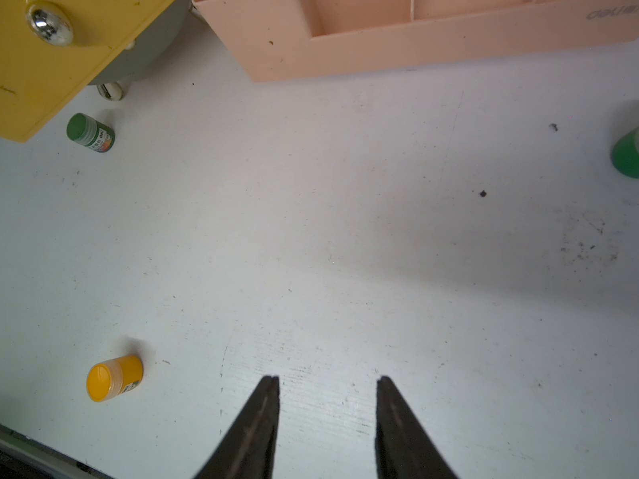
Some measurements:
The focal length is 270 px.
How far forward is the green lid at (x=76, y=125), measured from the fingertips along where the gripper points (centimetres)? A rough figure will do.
Approx. 27 cm
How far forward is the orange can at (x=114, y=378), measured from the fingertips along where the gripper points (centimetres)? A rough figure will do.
Approx. 11 cm
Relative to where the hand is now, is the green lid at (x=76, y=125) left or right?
Left
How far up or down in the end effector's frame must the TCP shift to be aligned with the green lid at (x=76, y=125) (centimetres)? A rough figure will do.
Up: 6 cm
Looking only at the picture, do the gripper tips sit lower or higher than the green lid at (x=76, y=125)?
Lower
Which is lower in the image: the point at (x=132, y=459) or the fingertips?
The point at (x=132, y=459)
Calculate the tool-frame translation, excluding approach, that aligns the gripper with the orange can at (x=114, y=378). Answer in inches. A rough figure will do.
Left: 8 in, down: 5 in
